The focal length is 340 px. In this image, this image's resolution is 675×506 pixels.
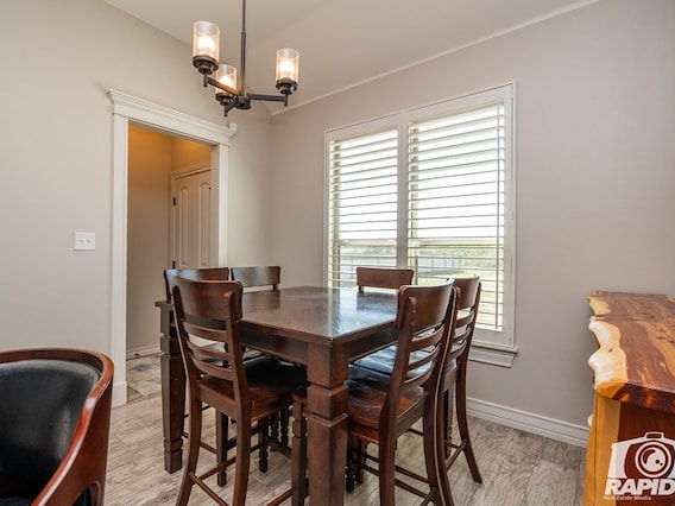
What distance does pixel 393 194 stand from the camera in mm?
2875

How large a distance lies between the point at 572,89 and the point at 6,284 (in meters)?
3.70

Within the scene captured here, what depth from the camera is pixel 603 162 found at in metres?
2.06

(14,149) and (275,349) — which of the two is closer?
(275,349)

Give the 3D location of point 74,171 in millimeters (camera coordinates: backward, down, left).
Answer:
(-2285, -571, 1849)

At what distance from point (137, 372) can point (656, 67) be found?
4430mm

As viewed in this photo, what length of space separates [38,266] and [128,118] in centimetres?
126

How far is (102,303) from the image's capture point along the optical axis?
2.43 m

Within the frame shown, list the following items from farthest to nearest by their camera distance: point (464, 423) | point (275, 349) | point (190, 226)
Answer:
point (190, 226) > point (464, 423) > point (275, 349)

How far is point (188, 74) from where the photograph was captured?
9.79ft

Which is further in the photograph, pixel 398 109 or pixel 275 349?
pixel 398 109

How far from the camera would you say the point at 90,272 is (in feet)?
7.76

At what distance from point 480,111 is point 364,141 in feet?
3.29

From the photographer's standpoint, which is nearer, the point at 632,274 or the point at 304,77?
the point at 632,274

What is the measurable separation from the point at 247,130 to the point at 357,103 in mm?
1198

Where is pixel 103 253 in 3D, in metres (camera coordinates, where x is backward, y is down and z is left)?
(-2.43, 0.00, 1.74)

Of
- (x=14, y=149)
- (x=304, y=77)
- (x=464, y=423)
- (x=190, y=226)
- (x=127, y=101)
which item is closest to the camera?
(x=464, y=423)

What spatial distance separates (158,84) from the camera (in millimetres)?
2771

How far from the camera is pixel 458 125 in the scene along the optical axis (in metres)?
2.53

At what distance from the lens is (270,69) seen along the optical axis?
3.23 meters

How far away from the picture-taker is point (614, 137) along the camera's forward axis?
203 cm

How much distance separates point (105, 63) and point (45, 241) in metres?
1.38

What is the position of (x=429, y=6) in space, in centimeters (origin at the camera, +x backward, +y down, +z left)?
(-237, -171, -63)
